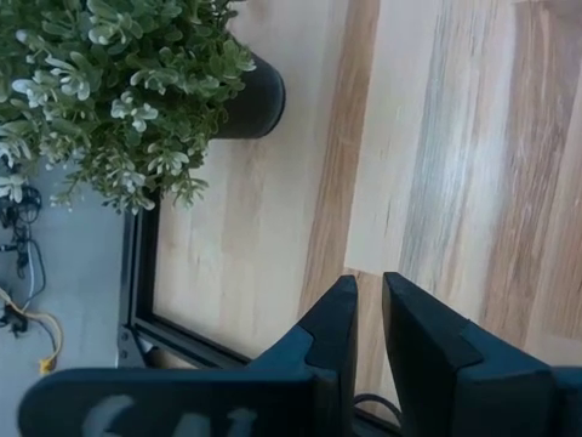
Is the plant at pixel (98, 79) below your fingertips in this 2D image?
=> No.
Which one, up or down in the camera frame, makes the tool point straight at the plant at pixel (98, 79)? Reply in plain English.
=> Up, in the image.
